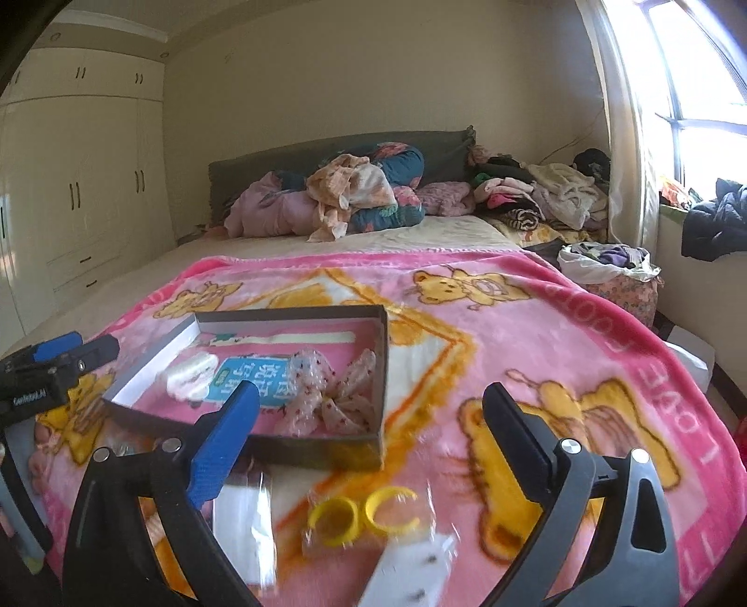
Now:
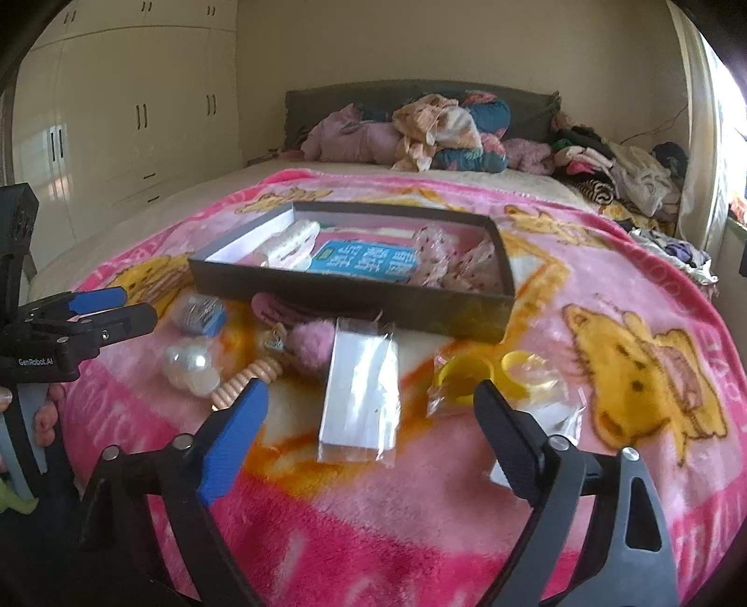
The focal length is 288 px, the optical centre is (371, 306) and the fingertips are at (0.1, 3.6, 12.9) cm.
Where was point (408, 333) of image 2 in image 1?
[286, 471]
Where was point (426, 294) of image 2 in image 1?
[288, 443]
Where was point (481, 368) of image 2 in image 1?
[350, 511]
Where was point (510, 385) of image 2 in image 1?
[373, 529]
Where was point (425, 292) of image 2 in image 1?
[289, 440]
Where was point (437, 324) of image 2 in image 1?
[311, 462]
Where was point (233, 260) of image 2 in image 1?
[140, 392]
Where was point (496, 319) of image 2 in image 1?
[366, 454]
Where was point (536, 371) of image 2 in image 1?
[408, 506]
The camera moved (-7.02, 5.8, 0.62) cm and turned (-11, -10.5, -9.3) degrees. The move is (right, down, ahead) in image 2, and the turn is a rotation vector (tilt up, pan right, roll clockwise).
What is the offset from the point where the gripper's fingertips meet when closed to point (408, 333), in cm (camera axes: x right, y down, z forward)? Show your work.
Match in image 1: (286, 471)
Lens distortion: too large to triangulate
Estimated depth ≈ 21.1 cm
Right of the camera = (x - centre x) · depth / focal length = (408 - 371) · 21.1 / 288 = 2.7 cm
Down from the camera = (y - centre y) · depth / focal length = (333 - 306) · 21.1 / 288 = 2.0 cm
From the fingertips = (right, down, depth) - fingertips = (2.7, 2.0, 21.1) - (0.1, 3.6, 12.9) = (2.6, -1.6, 8.2) cm
If I closed now, would that point be between the fingertips? no
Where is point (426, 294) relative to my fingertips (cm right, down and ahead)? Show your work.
Match in image 1: (288, 443)
Lens distortion: too large to triangulate
Estimated depth ≈ 19.0 cm
Right of the camera = (x - centre x) · depth / focal length = (426 - 371) · 19.0 / 288 = 3.6 cm
Down from the camera = (y - centre y) · depth / focal length = (294 - 306) · 19.0 / 288 = -0.8 cm
From the fingertips = (right, down, depth) - fingertips = (3.6, -0.8, 19.0) - (0.1, 3.6, 12.9) = (3.5, -4.4, 6.1) cm
If I closed now, would that point be between the fingertips? no
